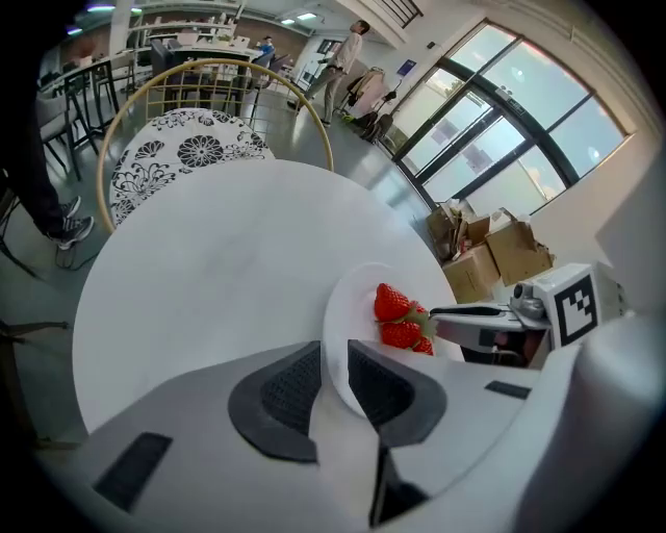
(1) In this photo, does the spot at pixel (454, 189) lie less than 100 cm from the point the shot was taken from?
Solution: no
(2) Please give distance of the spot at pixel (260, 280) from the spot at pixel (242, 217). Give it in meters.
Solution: About 0.064 m.
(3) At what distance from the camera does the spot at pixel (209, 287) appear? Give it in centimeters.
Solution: Around 9.8 cm.
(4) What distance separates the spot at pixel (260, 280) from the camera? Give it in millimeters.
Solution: It's about 121 mm away.
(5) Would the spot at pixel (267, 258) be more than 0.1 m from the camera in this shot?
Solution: yes
